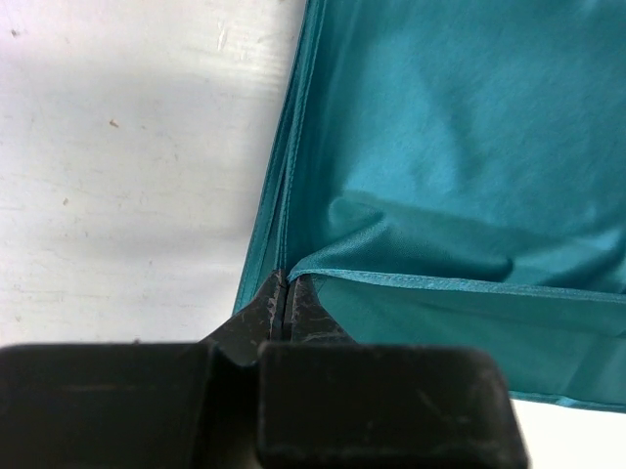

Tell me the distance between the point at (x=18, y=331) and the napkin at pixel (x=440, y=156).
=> I get 234 mm.
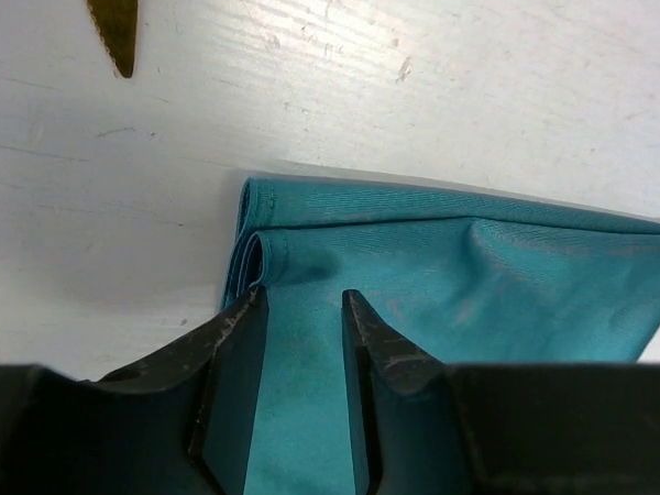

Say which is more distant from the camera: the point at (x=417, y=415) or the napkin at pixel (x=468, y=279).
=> It would be the napkin at pixel (x=468, y=279).
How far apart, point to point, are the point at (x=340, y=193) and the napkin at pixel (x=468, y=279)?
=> About 79 mm apart.
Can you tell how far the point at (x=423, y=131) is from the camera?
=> The depth is 156 mm.
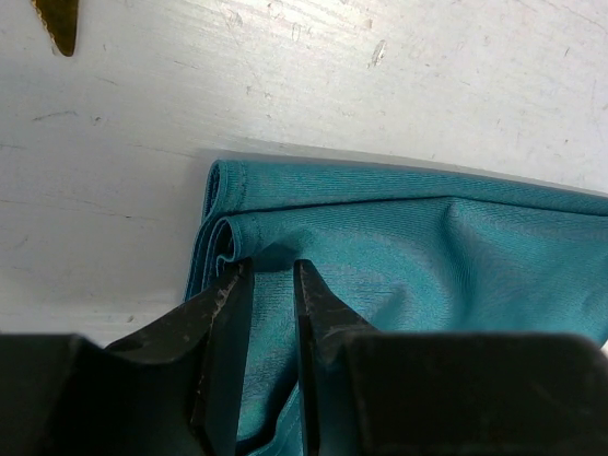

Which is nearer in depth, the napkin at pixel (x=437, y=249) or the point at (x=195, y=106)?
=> Pretty sure it's the point at (x=195, y=106).
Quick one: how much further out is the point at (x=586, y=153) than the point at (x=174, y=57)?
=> Approximately 74 mm.
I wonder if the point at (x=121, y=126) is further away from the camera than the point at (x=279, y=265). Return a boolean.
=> false
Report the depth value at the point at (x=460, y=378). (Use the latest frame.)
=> Its depth is about 33 mm.
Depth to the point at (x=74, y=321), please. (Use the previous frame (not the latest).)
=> The depth is 146 mm.
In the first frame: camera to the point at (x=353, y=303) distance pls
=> I'd estimate 223 mm.
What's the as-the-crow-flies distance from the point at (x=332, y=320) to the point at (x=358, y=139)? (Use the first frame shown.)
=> I get 120 mm.
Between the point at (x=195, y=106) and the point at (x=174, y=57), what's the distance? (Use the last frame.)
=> About 14 mm.
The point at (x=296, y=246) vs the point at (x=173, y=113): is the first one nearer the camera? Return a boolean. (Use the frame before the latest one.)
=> false
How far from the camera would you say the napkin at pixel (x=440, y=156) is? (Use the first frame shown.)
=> About 198 mm from the camera.
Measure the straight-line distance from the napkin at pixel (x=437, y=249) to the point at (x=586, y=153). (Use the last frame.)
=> About 77 mm, straight-line.
